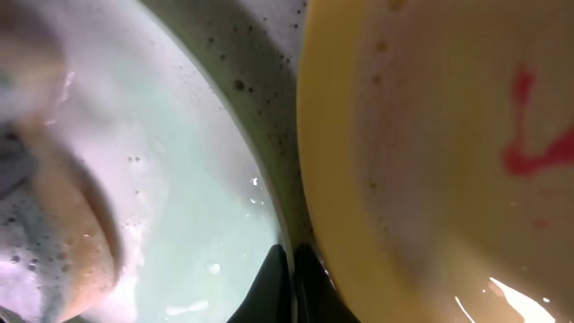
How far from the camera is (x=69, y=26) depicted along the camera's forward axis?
0.316ft

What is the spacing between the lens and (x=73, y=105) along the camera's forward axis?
0.360 ft

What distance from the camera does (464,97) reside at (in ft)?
0.24

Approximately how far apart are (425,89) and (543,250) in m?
0.06

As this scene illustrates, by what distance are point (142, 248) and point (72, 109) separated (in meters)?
0.06

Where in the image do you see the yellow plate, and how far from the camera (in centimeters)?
(421, 108), 7.7 centimeters

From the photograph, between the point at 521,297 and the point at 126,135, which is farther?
the point at 126,135

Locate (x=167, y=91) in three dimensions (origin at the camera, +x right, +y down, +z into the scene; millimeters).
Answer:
(-39, -23, 96)

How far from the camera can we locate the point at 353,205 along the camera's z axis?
3.42 inches

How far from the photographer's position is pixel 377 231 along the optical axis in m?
0.09

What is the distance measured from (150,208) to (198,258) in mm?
28

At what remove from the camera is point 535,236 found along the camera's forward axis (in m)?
0.08

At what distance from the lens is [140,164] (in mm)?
111

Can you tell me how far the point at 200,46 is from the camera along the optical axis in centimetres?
8.8

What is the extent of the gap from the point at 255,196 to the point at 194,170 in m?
0.03

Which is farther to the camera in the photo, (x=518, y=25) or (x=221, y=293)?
(x=221, y=293)

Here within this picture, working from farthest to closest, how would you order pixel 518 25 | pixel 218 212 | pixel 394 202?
pixel 218 212, pixel 394 202, pixel 518 25

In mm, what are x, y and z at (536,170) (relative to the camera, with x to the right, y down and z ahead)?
(64, 2, 73)
